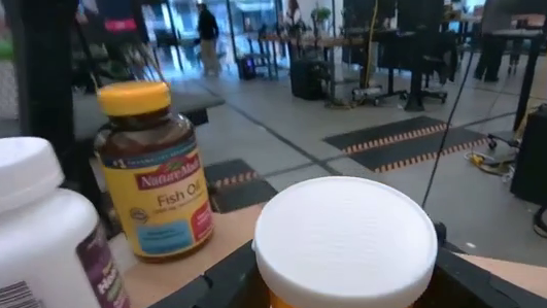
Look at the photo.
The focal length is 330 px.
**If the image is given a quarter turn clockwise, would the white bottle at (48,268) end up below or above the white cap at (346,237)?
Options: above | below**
above

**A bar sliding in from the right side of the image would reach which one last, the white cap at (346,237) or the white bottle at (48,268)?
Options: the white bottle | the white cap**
the white bottle

